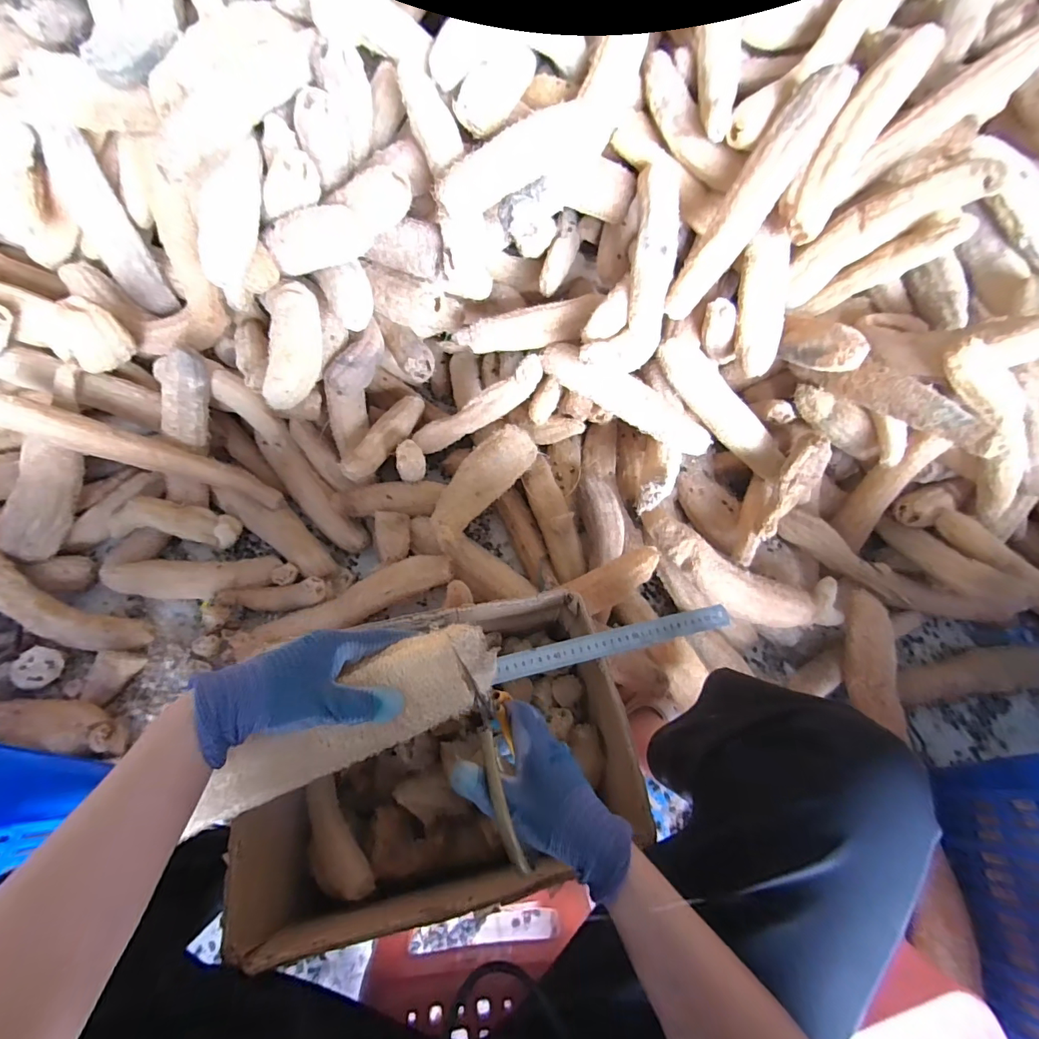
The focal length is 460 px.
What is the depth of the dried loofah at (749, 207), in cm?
73.8
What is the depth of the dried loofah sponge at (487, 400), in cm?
90.6
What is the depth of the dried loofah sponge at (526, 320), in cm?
83.4
